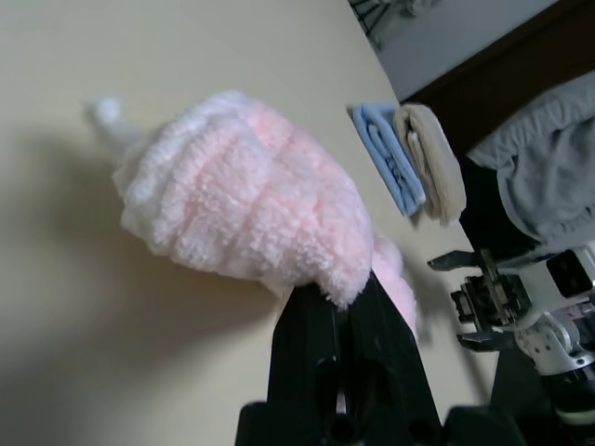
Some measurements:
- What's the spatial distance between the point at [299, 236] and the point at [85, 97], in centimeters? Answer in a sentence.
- From the point at [299, 236] to the point at [85, 97] it is 17.1 cm.
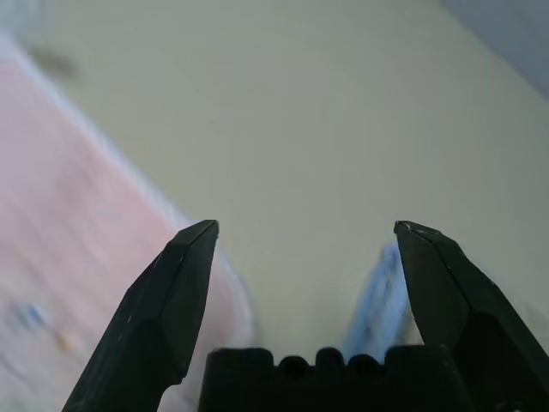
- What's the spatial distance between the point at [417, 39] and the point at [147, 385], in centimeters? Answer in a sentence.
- From the point at [417, 39] to the point at [147, 385] it is 59.0 cm.
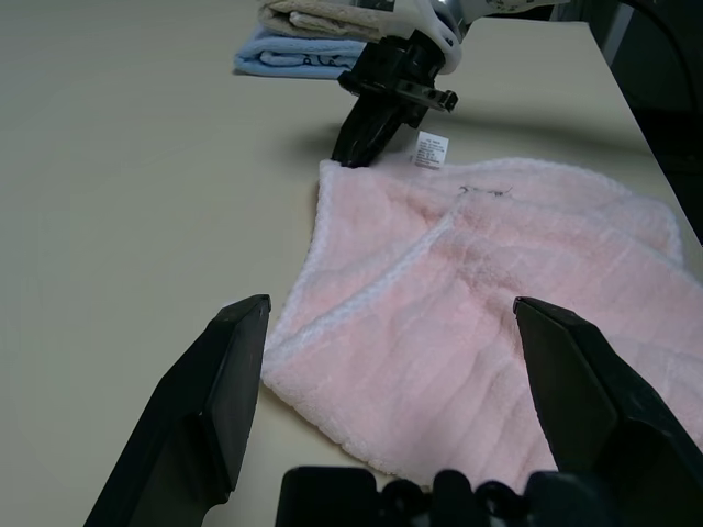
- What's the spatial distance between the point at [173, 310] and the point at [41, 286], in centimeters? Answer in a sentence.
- From the point at [173, 310] to the point at [41, 286] it is 8.9 cm.
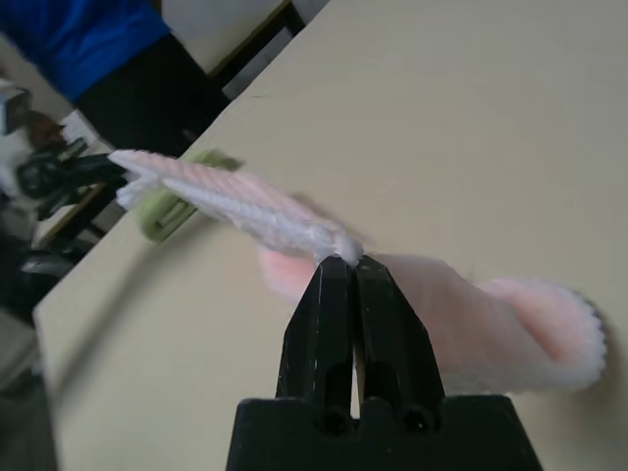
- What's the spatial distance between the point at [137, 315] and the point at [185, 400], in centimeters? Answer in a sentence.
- From the point at [137, 315] to the point at [185, 400] it is 18.7 cm.
